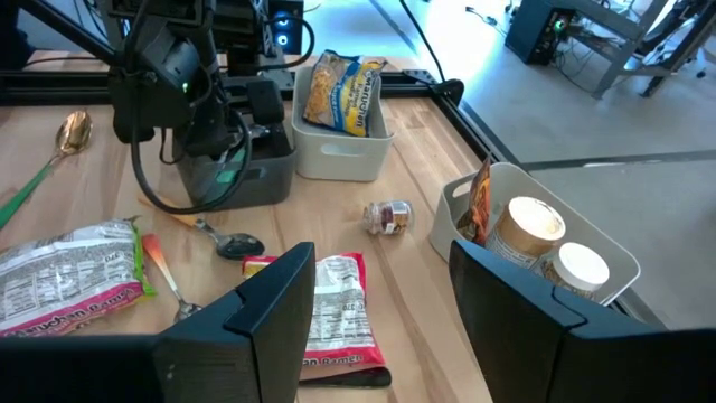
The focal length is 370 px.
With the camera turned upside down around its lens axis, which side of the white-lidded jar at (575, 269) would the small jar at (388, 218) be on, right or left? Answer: right
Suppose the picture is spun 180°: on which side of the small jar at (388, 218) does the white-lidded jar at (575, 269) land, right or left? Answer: left
